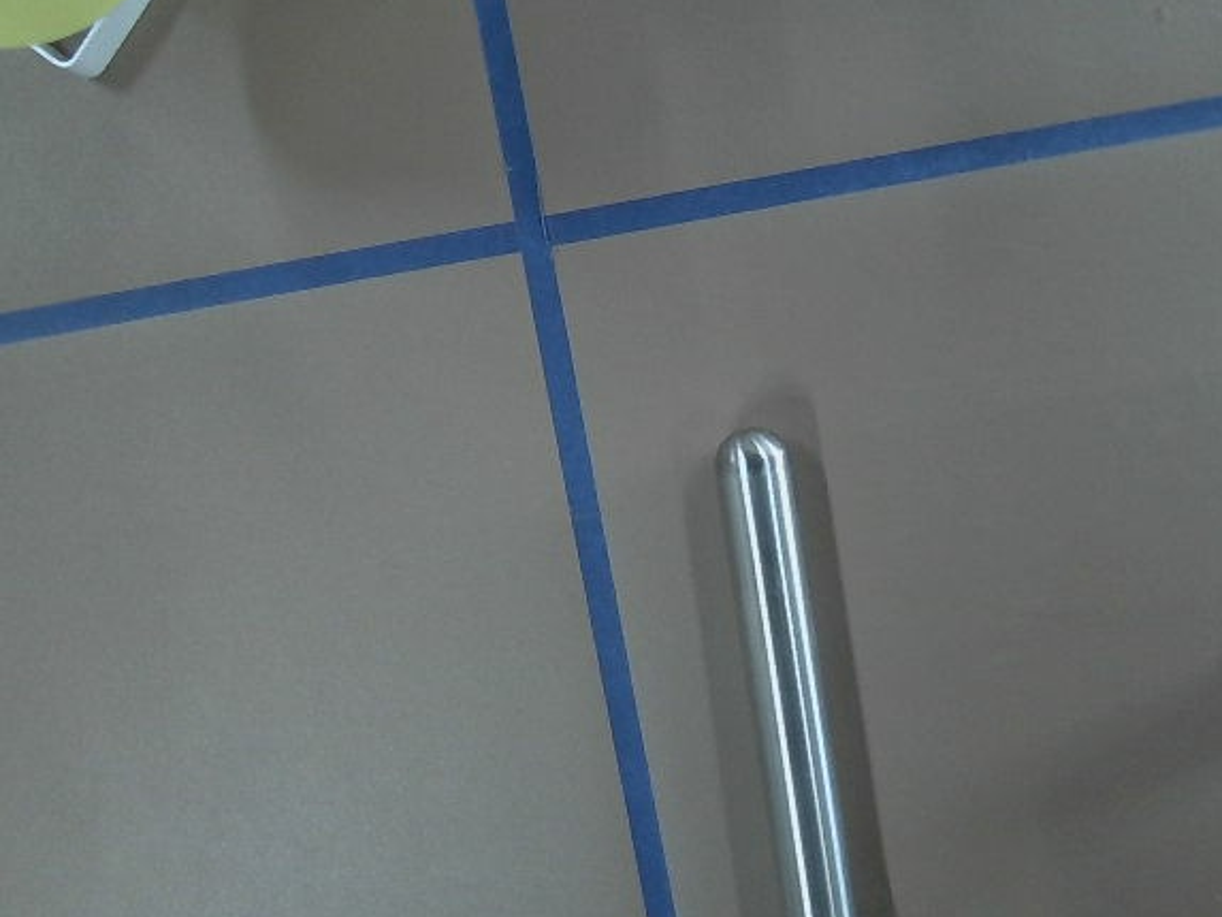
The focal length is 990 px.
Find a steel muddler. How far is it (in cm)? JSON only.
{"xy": [794, 683], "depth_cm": 31.2}
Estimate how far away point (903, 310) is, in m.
0.316
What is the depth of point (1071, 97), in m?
0.308
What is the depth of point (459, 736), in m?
0.331
